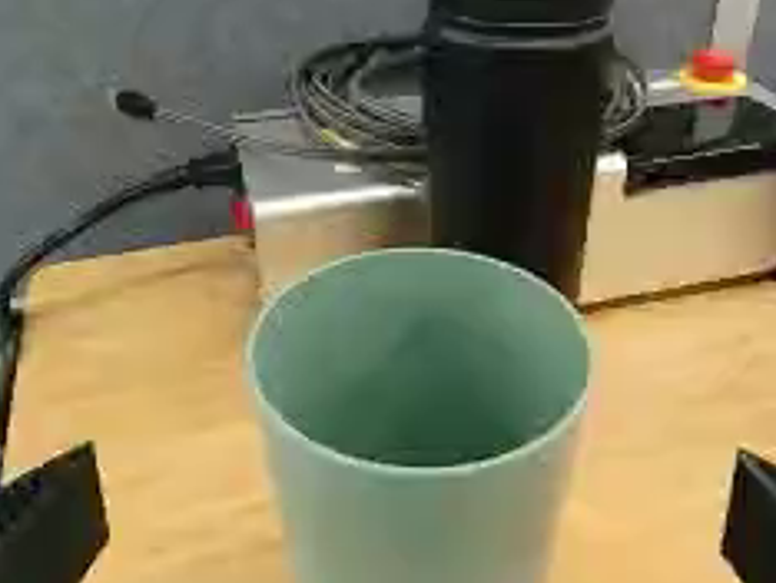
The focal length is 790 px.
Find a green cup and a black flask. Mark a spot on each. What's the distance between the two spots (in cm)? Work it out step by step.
Green cup: pixel (412, 372), depth ~ 26.3 cm
Black flask: pixel (515, 21), depth ~ 27.8 cm
Offset in the image plane ~ 12.7 cm
Depth offset = 27.8 - 26.3 = 1.5 cm
Distance = sqrt(offset in the image plane**2 + depth offset**2) = sqrt(12.7**2 + 1.5**2) = 12.8 cm
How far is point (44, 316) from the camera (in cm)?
49.7
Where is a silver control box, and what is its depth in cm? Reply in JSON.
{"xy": [708, 190], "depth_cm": 46.3}
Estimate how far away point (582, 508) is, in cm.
37.0
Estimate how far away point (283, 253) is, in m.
0.421
